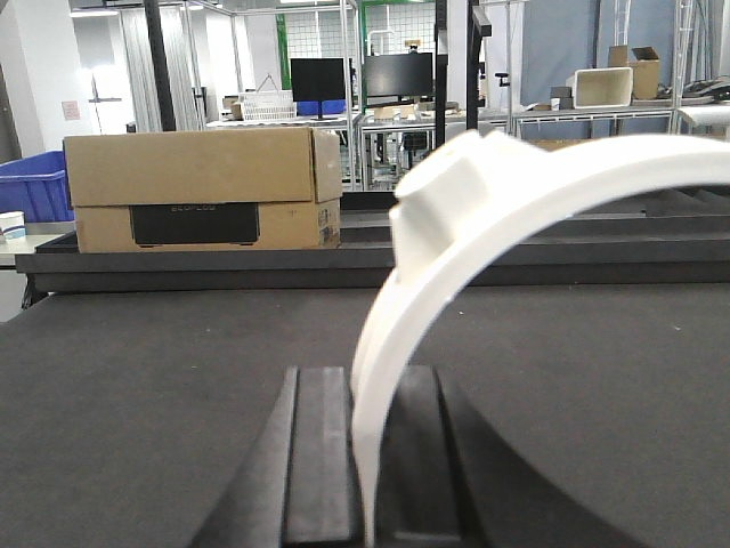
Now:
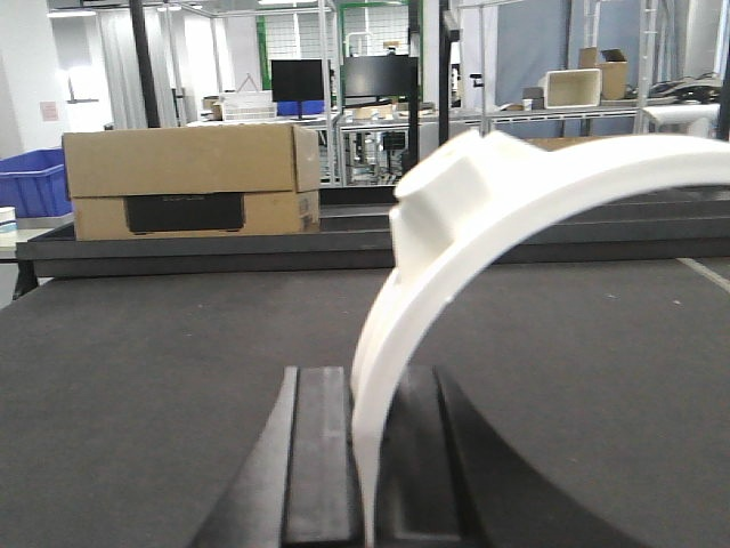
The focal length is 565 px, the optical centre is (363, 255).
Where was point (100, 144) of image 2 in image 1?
[104, 149]
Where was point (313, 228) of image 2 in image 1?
[333, 241]
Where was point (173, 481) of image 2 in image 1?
out of view
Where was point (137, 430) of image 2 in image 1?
[128, 488]
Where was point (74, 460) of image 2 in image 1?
[53, 526]
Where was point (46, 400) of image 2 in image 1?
[30, 443]
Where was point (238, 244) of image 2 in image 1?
[252, 259]
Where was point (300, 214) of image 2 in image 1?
[320, 226]
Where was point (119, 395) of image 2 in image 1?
[111, 440]
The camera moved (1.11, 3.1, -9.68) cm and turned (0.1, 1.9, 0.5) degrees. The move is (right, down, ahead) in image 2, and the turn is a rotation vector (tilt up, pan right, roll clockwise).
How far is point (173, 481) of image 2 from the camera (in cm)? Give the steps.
Same point in image 1: out of view, so can't triangulate
Depth ≈ 55.1 cm
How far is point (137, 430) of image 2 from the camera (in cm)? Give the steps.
Same point in image 1: (128, 488)
Lens distortion: small
Corrected for the turn = (128, 488) rotated by (-0.1, -1.9, -0.5) degrees = (108, 495)
Shift in y = 495 - 430 = 65 px
Pixels from centre = 495 - 255 = 240 px
Depth = (focal length × move down - pixels from centre × move ahead) / shift = (565 × 3.1 - 240 × (-9.68)) / 65 = (1751.5 - (-2323.2)) / 65 = 4074.7 / 65 = 62.7 cm
